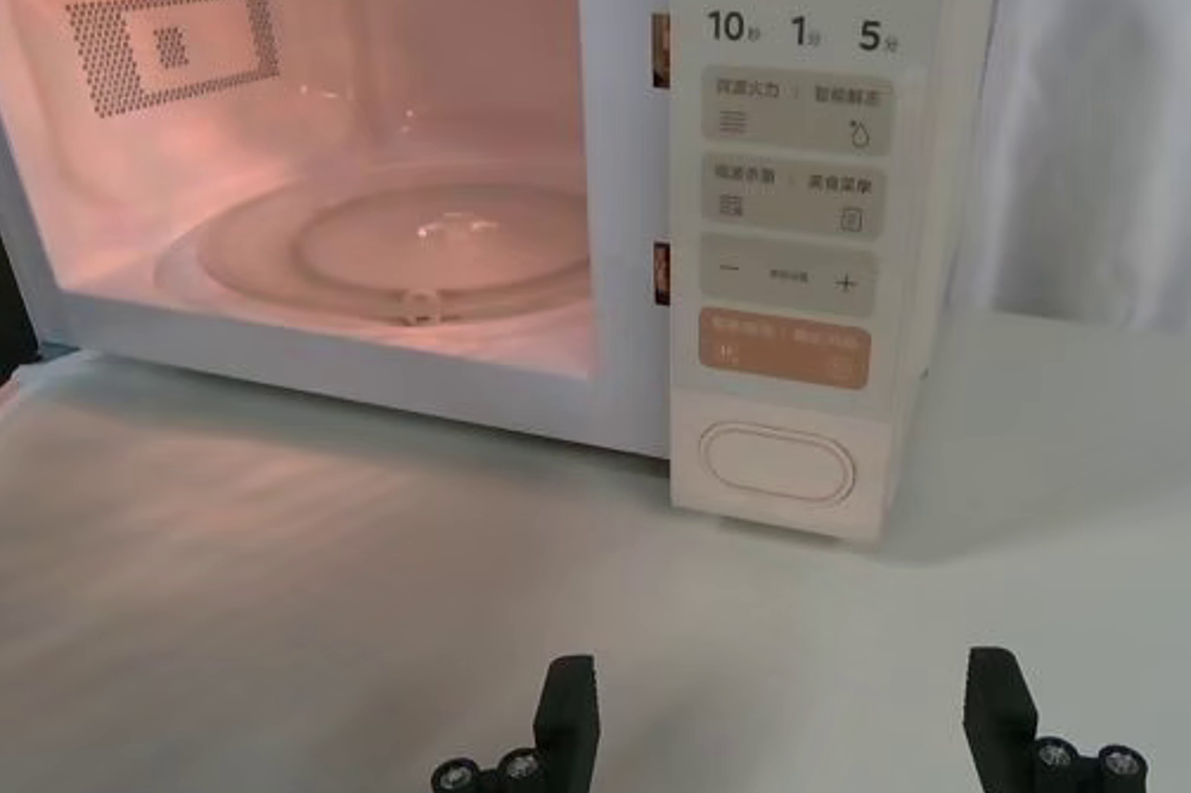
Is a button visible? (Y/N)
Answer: Y
